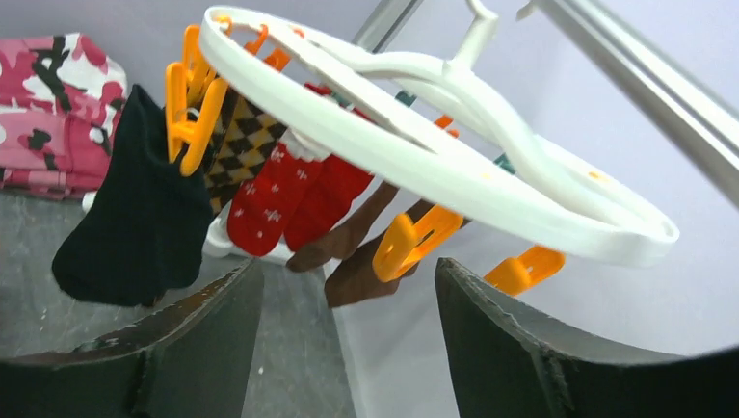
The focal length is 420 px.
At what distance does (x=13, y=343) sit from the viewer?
1.359 ft

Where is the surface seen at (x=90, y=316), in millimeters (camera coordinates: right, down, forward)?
(-332, 127, 475)

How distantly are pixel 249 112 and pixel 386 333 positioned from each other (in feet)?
1.34

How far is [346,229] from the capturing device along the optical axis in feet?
1.77

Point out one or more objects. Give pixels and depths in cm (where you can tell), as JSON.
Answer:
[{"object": "black sock", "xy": [131, 218], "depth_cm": 28.2}, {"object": "rack rail", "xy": [660, 92], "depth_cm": 16.8}, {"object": "orange clips", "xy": [409, 241], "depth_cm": 17.5}, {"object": "hanger", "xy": [429, 165]}]

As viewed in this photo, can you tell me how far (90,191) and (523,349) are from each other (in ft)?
2.05

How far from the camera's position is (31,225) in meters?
0.49

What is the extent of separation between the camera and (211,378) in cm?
9.3

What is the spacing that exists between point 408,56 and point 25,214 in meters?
0.51

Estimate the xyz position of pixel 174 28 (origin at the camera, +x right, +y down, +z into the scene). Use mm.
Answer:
(-333, -309, 703)

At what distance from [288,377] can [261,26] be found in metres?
0.47

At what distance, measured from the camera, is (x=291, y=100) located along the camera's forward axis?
16.4 cm

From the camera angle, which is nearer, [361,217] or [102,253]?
[102,253]

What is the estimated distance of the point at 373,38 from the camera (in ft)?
1.40

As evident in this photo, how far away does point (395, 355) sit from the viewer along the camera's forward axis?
2.072 feet

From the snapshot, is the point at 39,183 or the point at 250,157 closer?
the point at 250,157

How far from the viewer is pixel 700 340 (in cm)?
37.4

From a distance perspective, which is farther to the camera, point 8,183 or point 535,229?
point 8,183
